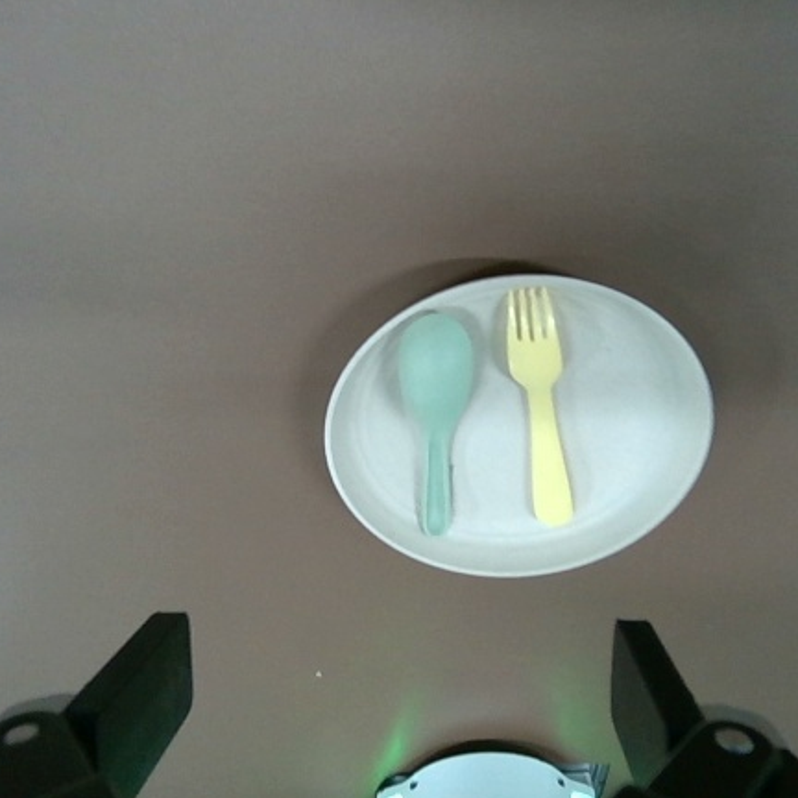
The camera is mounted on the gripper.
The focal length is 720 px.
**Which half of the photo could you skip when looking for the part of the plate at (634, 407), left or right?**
left

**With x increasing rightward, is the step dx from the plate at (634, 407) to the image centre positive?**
no

